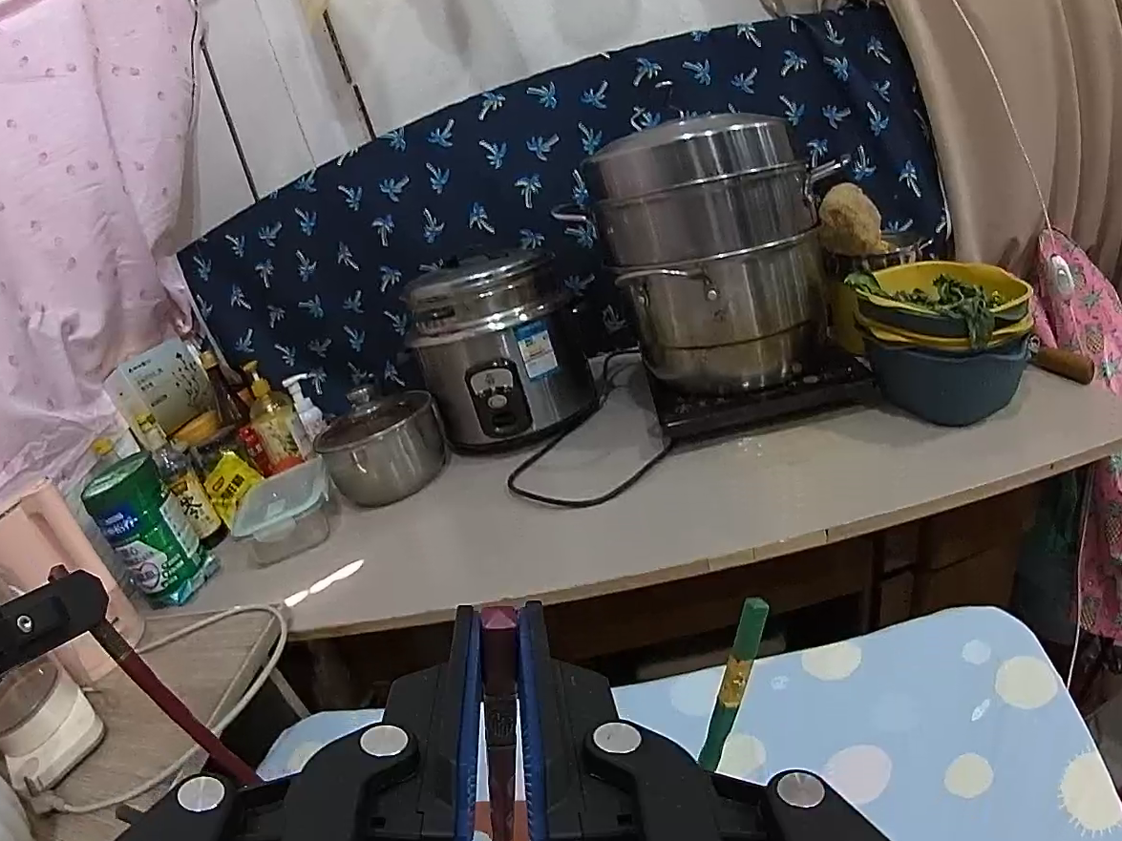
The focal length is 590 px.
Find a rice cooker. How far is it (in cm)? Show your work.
Pixel: (495, 335)
Edge pixels: (421, 369), (578, 330)
Span in pixels = √((578 − 421)² + (369 − 330)²) = 162 px
Real span ≈ 23.0 cm
Distance from the camera = focal length × real span / span in pixels = 590 × 23.0 / 162 = 83.8 cm
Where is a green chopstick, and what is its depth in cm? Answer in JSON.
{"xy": [754, 615], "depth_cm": 17.9}
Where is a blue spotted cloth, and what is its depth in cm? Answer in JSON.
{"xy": [298, 283], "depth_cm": 106.3}
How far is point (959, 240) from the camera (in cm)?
69.9
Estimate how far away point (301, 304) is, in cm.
109.0
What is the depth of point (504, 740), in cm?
11.6
